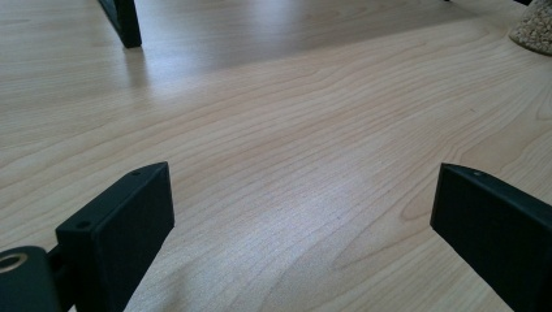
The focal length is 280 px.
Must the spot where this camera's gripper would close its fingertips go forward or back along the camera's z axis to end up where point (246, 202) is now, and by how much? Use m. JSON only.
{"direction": "forward", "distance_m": 0.044}

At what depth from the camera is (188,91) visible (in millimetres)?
214

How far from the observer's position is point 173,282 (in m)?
0.125

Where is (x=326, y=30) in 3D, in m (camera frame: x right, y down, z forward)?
(0.056, -0.140, 0.314)

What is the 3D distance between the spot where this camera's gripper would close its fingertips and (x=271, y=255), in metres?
0.050

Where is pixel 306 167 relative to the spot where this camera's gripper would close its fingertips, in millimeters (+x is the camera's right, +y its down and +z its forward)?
(10, -1, 67)

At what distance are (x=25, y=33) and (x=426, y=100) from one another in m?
0.348

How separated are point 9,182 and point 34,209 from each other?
2.5cm

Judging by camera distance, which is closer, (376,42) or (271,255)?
(271,255)

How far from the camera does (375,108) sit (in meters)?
0.232

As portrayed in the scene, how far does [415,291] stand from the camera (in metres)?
0.136

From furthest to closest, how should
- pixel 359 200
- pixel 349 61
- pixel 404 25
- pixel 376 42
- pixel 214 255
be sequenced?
pixel 404 25 → pixel 376 42 → pixel 349 61 → pixel 359 200 → pixel 214 255

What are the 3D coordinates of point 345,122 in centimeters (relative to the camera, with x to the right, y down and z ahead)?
(5.3, -2.5, 21.4)

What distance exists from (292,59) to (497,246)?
0.748 ft

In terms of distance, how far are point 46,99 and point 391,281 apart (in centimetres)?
24.0

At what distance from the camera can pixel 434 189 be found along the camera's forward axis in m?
0.182

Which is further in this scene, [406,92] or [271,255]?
[406,92]

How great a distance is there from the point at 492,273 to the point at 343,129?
14.5 centimetres

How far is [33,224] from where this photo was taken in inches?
5.27

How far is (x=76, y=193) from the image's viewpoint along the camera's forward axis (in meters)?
0.148

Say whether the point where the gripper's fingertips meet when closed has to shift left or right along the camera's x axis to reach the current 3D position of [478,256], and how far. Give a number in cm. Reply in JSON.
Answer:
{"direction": "right", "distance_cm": 4.7}

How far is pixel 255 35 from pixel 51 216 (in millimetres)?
229

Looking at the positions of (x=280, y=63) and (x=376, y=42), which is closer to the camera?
(x=280, y=63)

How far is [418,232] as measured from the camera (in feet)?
0.522

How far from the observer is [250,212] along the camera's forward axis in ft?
0.505

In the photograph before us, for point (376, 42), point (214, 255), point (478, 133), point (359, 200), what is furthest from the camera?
point (376, 42)

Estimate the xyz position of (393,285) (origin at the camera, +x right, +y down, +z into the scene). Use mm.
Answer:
(57, 63, 137)
